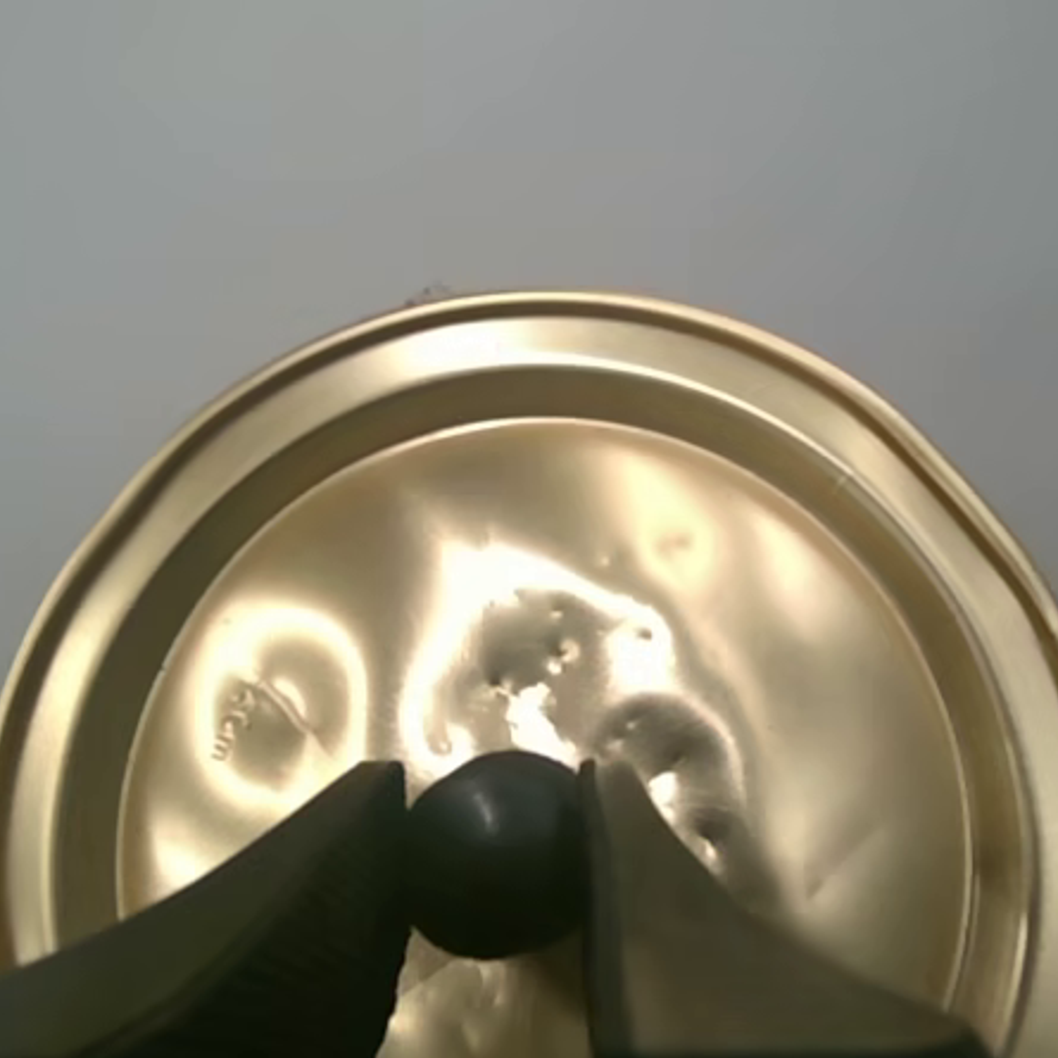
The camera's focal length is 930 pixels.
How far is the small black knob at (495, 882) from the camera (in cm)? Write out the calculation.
Real size ~ 2.5 cm
Edges: (495, 754), (495, 956)
Apparent size = 956 - 754 = 202 px
Depth = focal length * real size / apparent size = 930 * 2.5 / 202 = 11.5 cm
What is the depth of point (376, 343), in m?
0.145
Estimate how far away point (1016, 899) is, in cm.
13.4
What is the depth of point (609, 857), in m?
0.090
